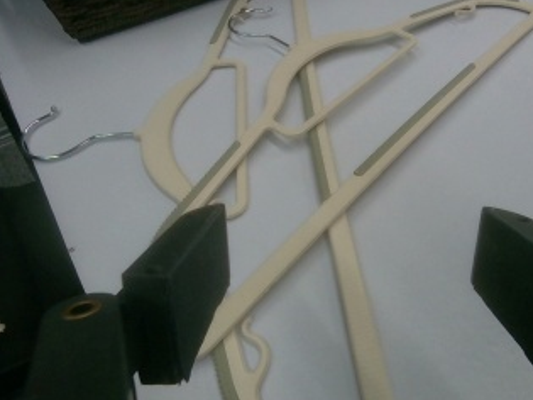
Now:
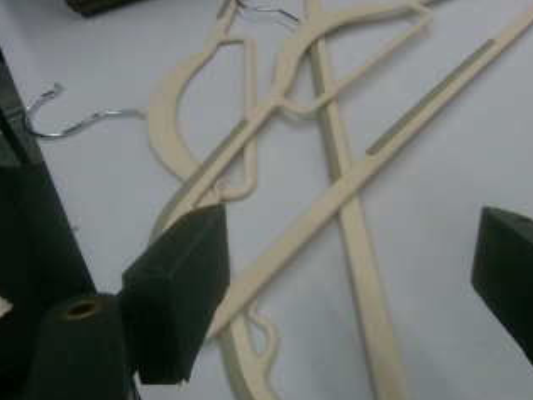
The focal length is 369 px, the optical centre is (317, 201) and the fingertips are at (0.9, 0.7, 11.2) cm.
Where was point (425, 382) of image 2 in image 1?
[413, 394]
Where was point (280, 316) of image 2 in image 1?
[272, 332]
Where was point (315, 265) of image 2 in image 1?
[305, 283]
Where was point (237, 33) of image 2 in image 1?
[230, 57]
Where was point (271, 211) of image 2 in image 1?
[263, 230]
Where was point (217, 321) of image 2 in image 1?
[213, 333]
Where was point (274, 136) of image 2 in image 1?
[266, 158]
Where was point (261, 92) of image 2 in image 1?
[253, 115]
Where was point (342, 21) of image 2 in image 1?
[330, 46]
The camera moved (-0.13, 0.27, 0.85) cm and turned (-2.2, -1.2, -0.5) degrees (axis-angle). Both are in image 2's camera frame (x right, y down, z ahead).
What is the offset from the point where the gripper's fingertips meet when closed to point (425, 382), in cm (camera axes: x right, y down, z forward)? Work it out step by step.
Same point in image 1: (413, 394)
Lens distortion: small
Corrected for the turn = (413, 394) rotated by (2.2, 1.2, 0.5) degrees = (418, 378)
Parallax in x = 418 - 425 = -7 px, too small to triangulate
Estimated depth ≈ 15.5 cm
Right of the camera = (x - centre x) · depth / focal length = (425 - 317) · 15.5 / 369 = 4.5 cm
Down from the camera = (y - centre y) · depth / focal length = (382 - 201) · 15.5 / 369 = 7.6 cm
Offset = (right, down, depth) - fingertips = (4.5, 7.6, 15.5) - (0.9, 0.7, 11.2) = (3.6, 6.9, 4.3) cm
Between the fingers? no
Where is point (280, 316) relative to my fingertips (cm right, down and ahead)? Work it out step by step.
Same point in image 1: (272, 332)
Lens distortion: small
Corrected for the turn = (272, 332) rotated by (2.2, 1.2, 0.5) degrees = (279, 316)
Parallax in x = 279 - 280 = -1 px, too small to triangulate
Estimated depth ≈ 17.1 cm
Right of the camera = (x - centre x) · depth / focal length = (280 - 317) · 17.1 / 369 = -1.7 cm
Down from the camera = (y - centre y) · depth / focal length = (316 - 201) · 17.1 / 369 = 5.3 cm
Offset = (right, down, depth) - fingertips = (-1.7, 5.3, 17.1) - (0.9, 0.7, 11.2) = (-2.6, 4.6, 5.9) cm
Between the fingers? no
